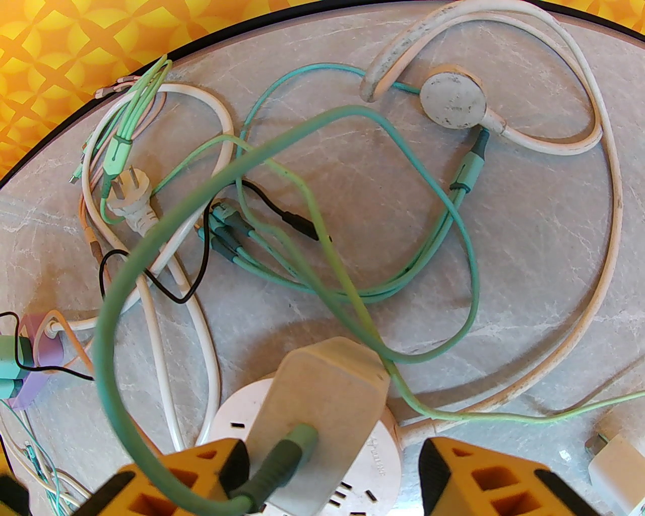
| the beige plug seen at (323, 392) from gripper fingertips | 2 centimetres. |
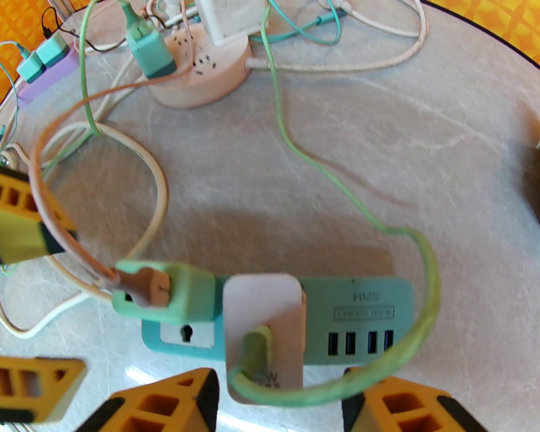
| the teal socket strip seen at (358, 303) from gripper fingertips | 7 centimetres. |
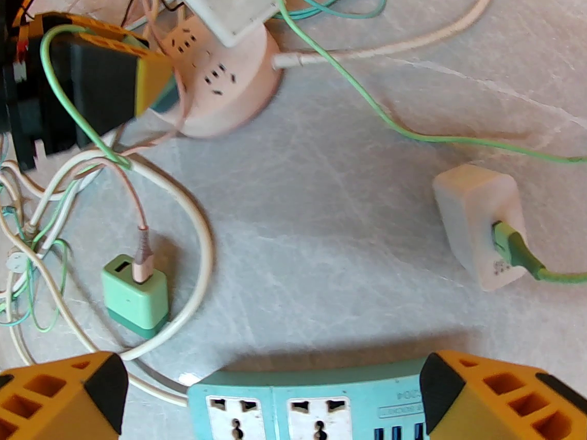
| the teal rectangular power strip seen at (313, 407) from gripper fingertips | 9 centimetres. |
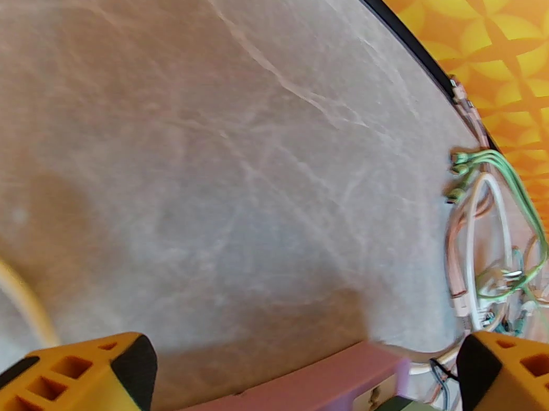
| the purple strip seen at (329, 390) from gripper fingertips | 7 centimetres. |
